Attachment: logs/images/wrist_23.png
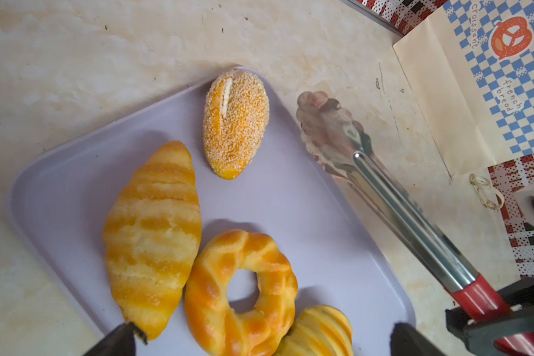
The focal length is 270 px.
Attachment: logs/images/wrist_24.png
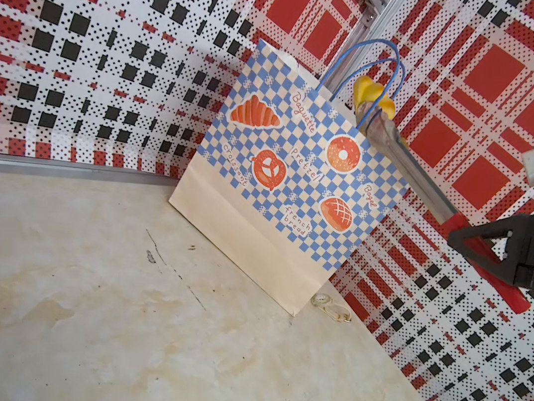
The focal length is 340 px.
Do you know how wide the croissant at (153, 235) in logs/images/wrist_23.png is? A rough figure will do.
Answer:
About 0.07 metres across.
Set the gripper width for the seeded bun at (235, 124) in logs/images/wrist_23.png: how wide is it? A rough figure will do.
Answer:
Maybe 0.06 metres.
